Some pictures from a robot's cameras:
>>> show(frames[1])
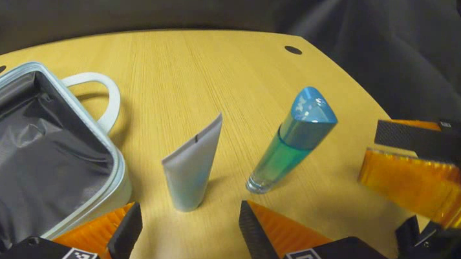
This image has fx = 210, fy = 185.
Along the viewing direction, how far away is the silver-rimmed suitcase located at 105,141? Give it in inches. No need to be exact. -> 6
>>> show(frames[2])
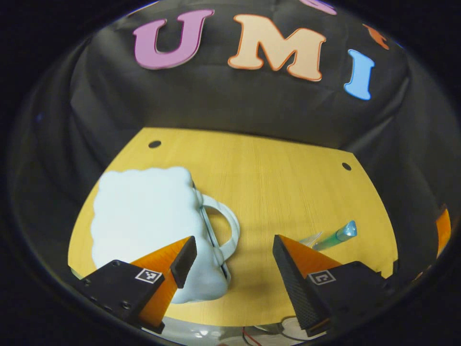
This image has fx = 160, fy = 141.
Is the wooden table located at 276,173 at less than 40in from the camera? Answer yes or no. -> yes
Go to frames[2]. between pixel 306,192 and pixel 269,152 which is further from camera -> pixel 269,152
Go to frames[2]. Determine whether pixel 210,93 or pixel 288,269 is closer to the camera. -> pixel 288,269
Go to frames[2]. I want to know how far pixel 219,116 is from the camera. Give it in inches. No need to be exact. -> 24
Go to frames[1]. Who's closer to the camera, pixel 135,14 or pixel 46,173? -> pixel 46,173
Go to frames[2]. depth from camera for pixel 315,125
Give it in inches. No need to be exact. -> 23
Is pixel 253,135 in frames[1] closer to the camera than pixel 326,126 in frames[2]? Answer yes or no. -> yes
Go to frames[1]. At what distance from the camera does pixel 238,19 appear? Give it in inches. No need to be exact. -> 21
